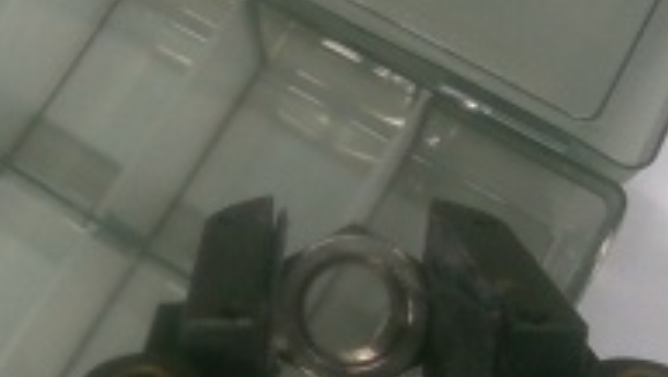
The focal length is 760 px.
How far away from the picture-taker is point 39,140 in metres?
0.210

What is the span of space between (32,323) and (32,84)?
73 mm

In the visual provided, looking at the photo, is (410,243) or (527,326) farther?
(410,243)

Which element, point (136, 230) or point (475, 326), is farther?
point (136, 230)

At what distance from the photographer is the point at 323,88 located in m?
0.212

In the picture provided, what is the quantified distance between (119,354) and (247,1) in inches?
3.81

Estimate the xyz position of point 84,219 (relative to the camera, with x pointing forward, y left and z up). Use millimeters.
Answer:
(203, 69, -9)

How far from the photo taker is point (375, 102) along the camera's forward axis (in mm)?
210

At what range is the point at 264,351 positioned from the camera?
0.242 ft

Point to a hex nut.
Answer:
(347, 309)

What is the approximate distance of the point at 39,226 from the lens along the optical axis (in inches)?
8.00

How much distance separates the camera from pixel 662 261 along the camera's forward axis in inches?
7.99

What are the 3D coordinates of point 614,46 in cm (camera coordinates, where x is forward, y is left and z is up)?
(21.2, -7.5, 3.8)

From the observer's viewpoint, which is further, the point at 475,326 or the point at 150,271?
the point at 150,271

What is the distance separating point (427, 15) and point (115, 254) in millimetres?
108

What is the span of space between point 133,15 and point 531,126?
0.118 meters

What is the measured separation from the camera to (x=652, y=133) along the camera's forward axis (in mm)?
200

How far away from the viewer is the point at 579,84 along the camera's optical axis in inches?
8.19
